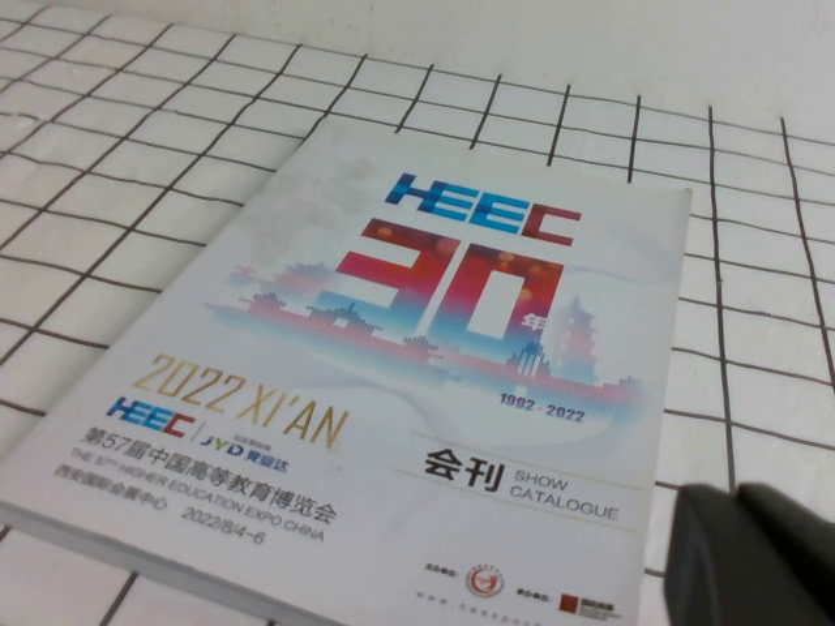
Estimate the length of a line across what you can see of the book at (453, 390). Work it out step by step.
Actual size: about 21.5 cm
Edges: (112, 346), (661, 417)
Size in the image = sqrt((661 - 112)^2 + (417 - 346)^2) = 554 px
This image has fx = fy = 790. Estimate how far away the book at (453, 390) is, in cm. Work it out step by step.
Depth = focal length * actual size / size in the image = 790 * 21.5 / 554 = 30.7 cm
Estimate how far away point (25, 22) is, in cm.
55.5
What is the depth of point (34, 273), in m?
0.364
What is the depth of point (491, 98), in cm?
53.1
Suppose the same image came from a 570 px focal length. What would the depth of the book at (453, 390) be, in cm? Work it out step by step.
Depth = focal length * actual size / size in the image = 570 * 21.5 / 554 = 22.1 cm
